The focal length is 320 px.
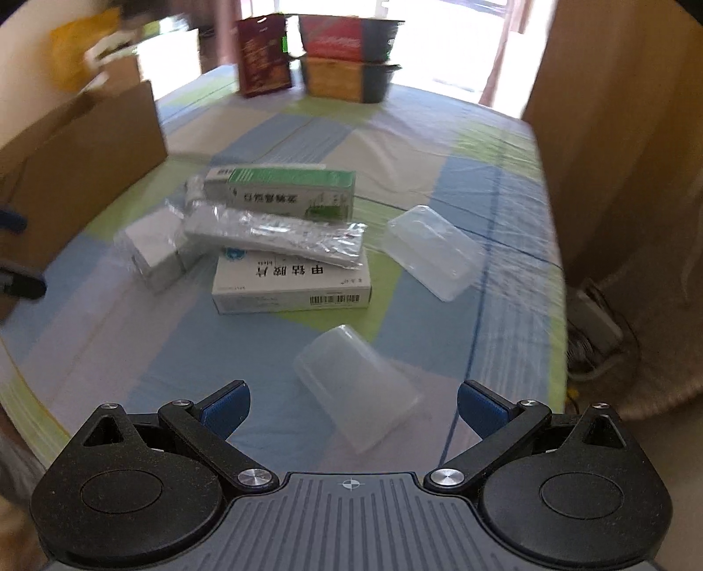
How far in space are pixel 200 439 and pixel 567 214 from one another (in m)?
0.88

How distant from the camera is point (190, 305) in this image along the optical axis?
9.90 inches

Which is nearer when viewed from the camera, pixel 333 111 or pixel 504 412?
pixel 504 412

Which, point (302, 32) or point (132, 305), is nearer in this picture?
point (132, 305)

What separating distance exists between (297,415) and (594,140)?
2.558ft

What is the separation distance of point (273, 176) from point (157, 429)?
0.24 metres

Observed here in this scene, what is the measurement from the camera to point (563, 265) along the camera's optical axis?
2.571 feet

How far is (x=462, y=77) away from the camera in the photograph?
1.27 metres

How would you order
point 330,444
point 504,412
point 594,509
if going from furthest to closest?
point 330,444 > point 504,412 > point 594,509

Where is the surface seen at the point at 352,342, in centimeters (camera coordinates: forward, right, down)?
(24.2, 0.2, 2.8)

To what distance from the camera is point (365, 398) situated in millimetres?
217

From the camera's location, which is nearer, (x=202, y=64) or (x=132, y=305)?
(x=132, y=305)

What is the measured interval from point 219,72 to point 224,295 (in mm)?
746

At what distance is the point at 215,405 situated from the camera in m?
0.10

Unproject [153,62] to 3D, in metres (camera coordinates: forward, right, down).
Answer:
(0.852, -0.771, -0.954)

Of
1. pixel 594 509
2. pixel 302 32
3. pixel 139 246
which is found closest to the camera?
pixel 594 509

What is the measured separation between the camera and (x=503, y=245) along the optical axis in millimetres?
318

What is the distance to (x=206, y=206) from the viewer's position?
25.8 centimetres

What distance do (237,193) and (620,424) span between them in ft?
1.00

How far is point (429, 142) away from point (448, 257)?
23.9 cm

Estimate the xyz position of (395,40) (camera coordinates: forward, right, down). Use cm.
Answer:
(40.2, 7.4, -43.0)

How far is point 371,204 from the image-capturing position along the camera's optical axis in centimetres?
33.8

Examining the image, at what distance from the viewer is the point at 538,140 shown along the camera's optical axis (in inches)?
22.58
